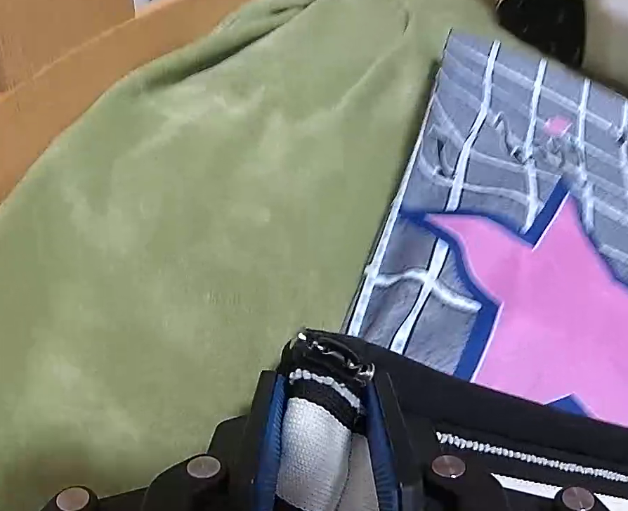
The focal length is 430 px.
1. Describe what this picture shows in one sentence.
A black gripper holds a black and white striped fabric item above a soft green cloth, next to a grey and white checked fabric with a pink, blue-edged star-like shape.
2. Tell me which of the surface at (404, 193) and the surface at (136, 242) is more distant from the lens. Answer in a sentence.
The surface at (404, 193) is the farther one.
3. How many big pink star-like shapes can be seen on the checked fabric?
There is one big pink star-like shape.
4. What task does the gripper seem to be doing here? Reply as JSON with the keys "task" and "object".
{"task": "gripping or moving a piece of fabric", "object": "black and white striped fabric item"}
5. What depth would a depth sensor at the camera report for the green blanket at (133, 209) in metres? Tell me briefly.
0.186 m or so.
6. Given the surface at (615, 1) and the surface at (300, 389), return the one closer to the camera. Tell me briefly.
Should be the surface at (300, 389).
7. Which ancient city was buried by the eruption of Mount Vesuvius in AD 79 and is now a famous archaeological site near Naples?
Pompeii
